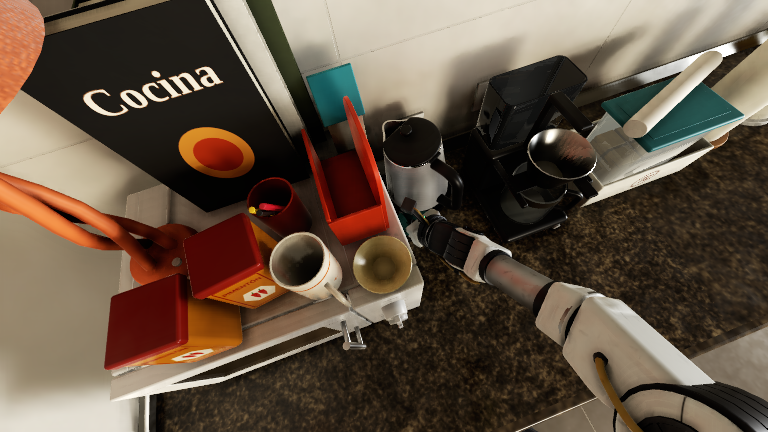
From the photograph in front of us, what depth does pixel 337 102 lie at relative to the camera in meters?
0.432

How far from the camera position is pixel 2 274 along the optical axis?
1.439 feet

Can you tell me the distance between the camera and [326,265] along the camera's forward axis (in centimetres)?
31.7

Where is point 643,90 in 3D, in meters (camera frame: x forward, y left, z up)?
(0.607, -0.569, 0.275)

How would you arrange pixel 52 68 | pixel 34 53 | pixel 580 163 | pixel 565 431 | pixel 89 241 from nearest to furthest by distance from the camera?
1. pixel 34 53
2. pixel 52 68
3. pixel 89 241
4. pixel 580 163
5. pixel 565 431

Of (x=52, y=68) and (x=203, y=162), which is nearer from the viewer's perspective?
(x=52, y=68)

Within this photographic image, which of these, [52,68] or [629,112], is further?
[629,112]

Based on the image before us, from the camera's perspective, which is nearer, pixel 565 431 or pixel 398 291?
pixel 398 291

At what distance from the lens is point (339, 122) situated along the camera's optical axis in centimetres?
44.8

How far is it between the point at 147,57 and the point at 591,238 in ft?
2.791

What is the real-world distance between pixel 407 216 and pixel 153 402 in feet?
2.203

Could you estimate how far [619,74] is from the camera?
2.673 ft

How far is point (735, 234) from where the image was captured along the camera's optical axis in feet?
2.090

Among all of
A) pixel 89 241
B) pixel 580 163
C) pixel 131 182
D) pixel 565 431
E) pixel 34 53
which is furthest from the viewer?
pixel 565 431

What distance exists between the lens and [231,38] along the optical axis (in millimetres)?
304

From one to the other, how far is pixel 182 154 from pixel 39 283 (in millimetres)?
401

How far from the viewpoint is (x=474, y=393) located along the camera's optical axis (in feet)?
1.809

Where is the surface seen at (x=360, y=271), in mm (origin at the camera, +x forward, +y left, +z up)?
(395, 34, -79)

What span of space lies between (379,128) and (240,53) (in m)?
0.386

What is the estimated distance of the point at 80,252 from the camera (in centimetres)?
56.6

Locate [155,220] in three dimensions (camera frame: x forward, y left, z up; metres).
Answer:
(0.491, 0.405, -0.008)

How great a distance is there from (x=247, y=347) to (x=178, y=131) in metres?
0.298

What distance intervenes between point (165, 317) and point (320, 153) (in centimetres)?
34.1
